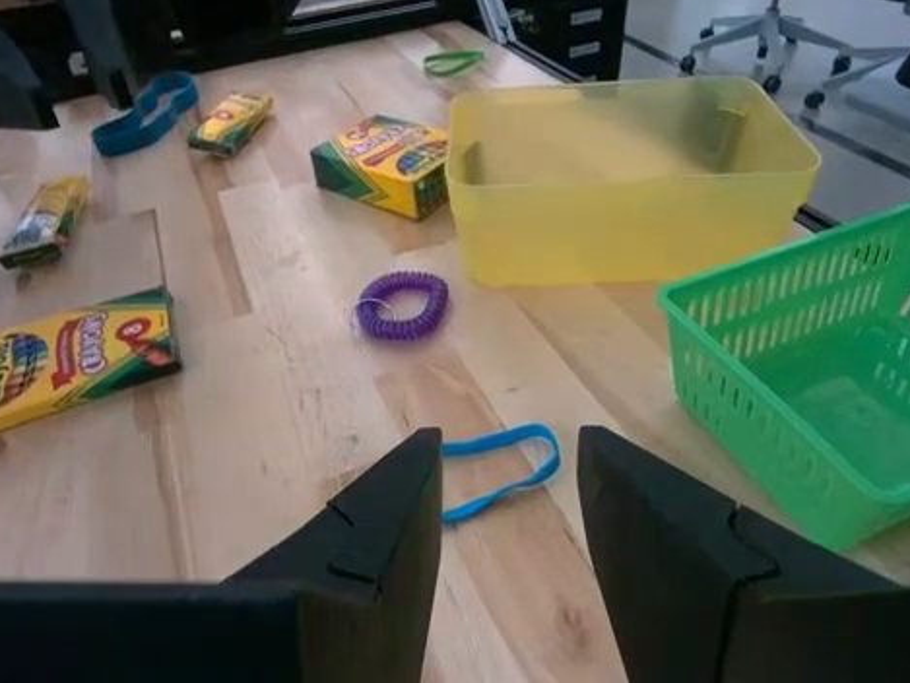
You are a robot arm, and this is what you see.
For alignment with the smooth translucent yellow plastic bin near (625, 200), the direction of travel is right.
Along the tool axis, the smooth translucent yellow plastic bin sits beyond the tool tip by 8.6 in.
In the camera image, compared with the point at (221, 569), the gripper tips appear higher.
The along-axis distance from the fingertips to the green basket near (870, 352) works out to 7.3 in.
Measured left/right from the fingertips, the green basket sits 7.4 in right.
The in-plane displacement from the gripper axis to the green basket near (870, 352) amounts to 7.4 in right and 2.1 in down.
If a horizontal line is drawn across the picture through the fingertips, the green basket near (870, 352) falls above it.
